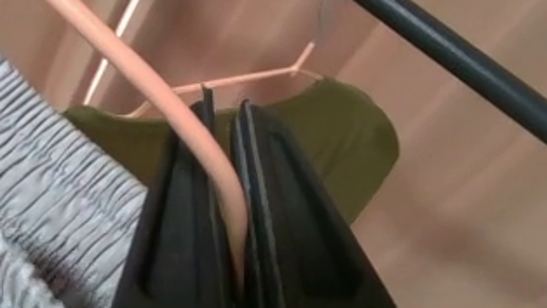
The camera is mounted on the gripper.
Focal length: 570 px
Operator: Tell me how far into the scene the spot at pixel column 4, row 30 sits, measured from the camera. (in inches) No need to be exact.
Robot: 33
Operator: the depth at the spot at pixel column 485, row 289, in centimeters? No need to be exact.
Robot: 76
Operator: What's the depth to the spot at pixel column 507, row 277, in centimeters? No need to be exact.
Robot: 74
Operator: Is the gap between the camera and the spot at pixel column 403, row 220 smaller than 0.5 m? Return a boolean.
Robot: false
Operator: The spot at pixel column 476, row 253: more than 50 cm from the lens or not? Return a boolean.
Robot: true
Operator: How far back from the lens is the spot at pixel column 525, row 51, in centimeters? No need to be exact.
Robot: 60
